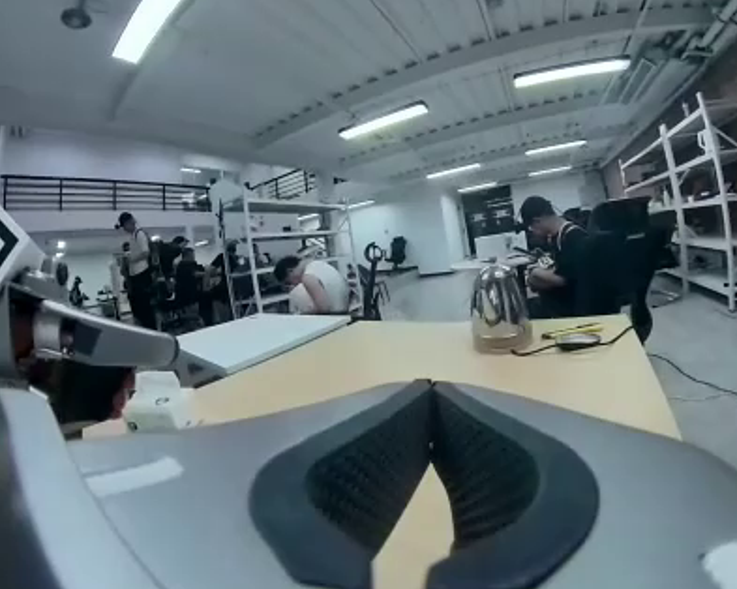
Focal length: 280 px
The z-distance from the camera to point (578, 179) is 3.57 m.
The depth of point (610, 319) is 0.59 m.
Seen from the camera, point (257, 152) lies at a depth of 3.74 m.
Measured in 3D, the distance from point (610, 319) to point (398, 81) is 2.85 m.
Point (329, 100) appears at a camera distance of 2.64 m.
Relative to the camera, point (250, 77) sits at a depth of 2.26 m.
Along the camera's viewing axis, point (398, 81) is 2.34 m out.
